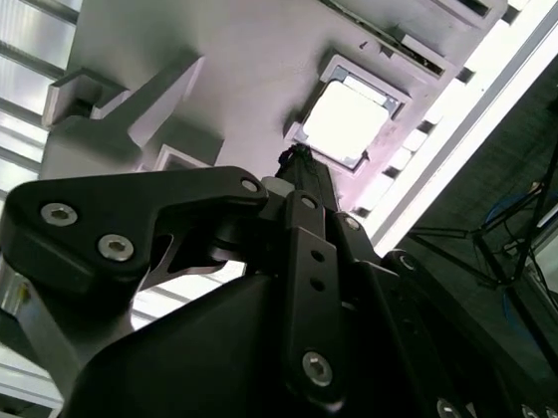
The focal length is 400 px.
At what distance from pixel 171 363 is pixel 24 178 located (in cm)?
30.5

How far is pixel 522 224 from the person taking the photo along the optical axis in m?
1.236

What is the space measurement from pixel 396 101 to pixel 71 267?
21.8 centimetres

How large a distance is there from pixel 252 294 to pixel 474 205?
136.4cm

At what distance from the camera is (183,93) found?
9.76 inches

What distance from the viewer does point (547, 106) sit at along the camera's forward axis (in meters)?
1.096

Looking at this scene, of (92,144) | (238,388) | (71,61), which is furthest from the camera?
(71,61)

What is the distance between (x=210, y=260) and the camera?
0.110 meters

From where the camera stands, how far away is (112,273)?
0.227ft

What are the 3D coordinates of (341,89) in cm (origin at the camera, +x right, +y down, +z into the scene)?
(3.7, -7.2, 23.5)

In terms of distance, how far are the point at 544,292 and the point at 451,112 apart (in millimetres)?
1009

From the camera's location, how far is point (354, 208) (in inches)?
12.11

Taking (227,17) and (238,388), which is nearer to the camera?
(238,388)

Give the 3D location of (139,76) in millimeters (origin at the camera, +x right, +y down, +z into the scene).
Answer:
(-90, -86, 251)

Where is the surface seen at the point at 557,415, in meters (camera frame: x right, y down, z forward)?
(0.060, 0.044, 0.085)

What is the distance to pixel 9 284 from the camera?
76mm

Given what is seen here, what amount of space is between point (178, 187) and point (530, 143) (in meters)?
1.325

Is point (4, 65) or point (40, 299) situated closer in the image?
point (40, 299)

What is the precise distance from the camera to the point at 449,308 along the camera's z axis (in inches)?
4.20

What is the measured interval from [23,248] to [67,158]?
0.066m

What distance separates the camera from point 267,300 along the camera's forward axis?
85 mm

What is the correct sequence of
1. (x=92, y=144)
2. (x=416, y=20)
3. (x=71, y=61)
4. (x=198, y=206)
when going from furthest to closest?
(x=71, y=61), (x=416, y=20), (x=92, y=144), (x=198, y=206)

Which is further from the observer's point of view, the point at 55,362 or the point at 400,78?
the point at 400,78
